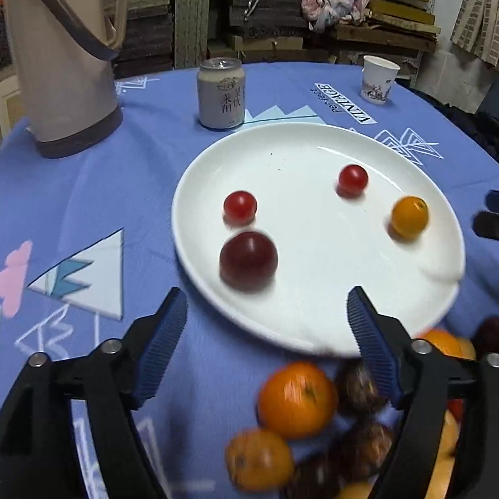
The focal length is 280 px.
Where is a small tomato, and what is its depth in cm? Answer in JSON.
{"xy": [240, 206], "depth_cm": 22.2}
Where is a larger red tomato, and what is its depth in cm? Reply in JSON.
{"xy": [353, 179], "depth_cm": 25.6}
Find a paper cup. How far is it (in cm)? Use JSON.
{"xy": [378, 86], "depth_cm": 45.1}
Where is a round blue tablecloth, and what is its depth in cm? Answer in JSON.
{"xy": [63, 205], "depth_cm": 24.9}
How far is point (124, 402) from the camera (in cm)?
5.4
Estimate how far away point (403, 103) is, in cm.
49.9
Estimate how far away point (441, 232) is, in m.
0.227
